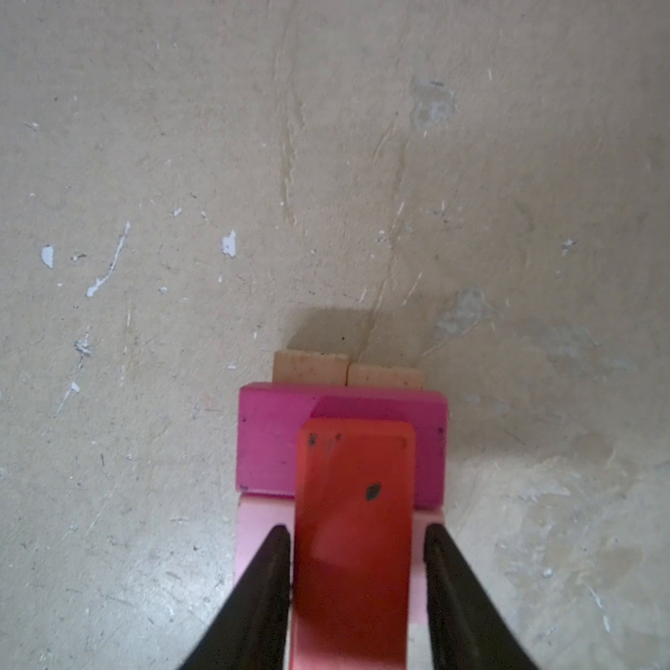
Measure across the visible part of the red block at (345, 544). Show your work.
Physical size ~ 2.7 cm
Opposite edges: (294, 542), (410, 547)
Apparent size = sqrt((410 - 294)**2 + (547 - 542)**2) = 116 px
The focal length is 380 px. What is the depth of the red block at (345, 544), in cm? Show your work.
Depth = focal length * physical size / apparent size = 380 * 2.7 / 116 = 8.8 cm
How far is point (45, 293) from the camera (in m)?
0.145
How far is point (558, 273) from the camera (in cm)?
13.1
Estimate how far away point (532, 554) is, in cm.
13.3
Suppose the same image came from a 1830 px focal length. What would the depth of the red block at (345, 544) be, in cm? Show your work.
Depth = focal length * physical size / apparent size = 1830 * 2.7 / 116 = 42.6 cm
